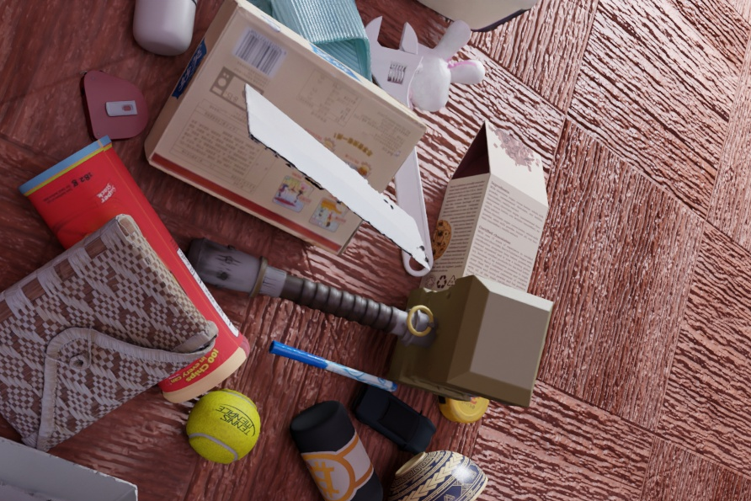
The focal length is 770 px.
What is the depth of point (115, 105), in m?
0.654
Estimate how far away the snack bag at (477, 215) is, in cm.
87.3
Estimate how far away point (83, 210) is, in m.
0.601
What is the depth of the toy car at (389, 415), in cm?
82.6
